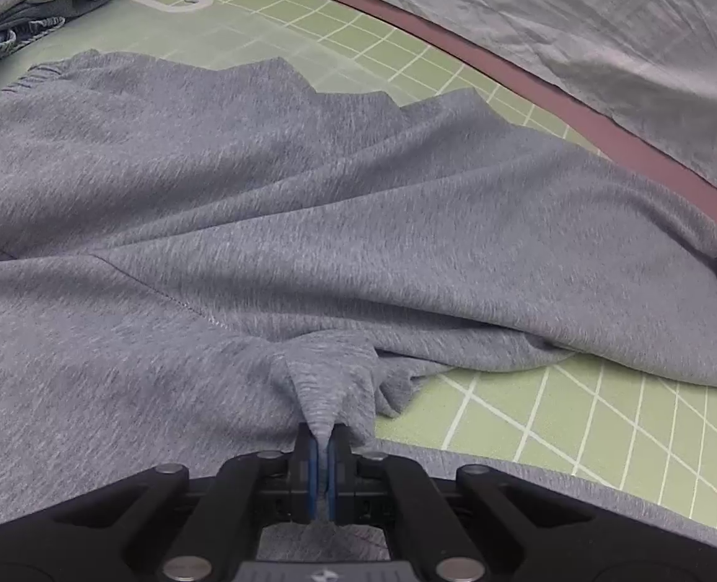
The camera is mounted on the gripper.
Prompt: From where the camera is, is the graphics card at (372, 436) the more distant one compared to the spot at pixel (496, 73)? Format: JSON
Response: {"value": null}

Prompt: Where in the image do you see a green grid mat, and how far from the camera (in centimetres)? Format: JSON
Response: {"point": [633, 433], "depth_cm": 24.4}

